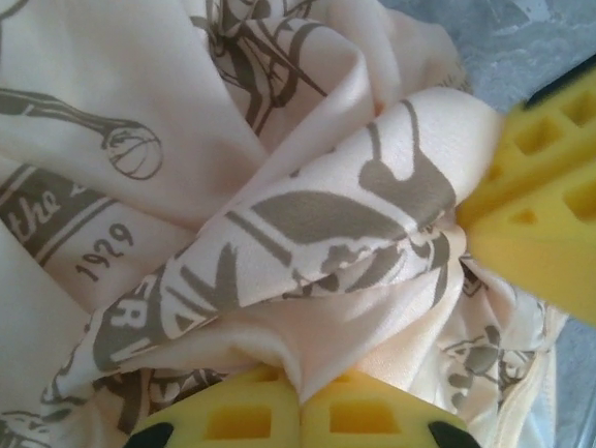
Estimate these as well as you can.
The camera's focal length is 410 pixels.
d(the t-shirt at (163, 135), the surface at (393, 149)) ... 6 centimetres
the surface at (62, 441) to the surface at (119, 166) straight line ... 7 centimetres
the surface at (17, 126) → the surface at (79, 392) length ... 6 centimetres
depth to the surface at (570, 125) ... 9 centimetres
